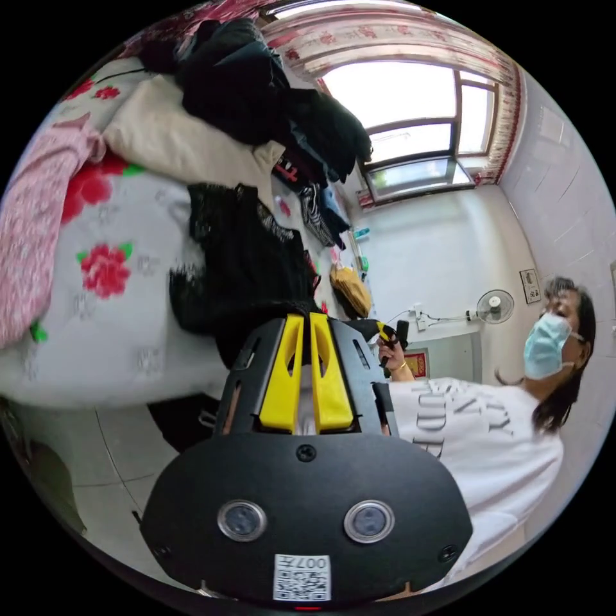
Which is closer to where the photo was taken from, the surface at (x=308, y=199) or the surface at (x=340, y=174)? the surface at (x=340, y=174)
The surface at (x=403, y=287) and the surface at (x=281, y=170): which one is nearer to the camera? the surface at (x=281, y=170)
Of the surface at (x=409, y=313) and the surface at (x=336, y=257), which one is farther from the camera? the surface at (x=409, y=313)
Looking at this photo, what's the depth of the surface at (x=409, y=171)? Use m. approximately 1.76 meters
How far would I have to move to get from the surface at (x=281, y=170) to the surface at (x=409, y=171) in a straight line? Use m. approximately 2.26 meters
Determine the distance from the surface at (x=336, y=257) to the surface at (x=340, y=174). Use m. approximately 0.62 meters
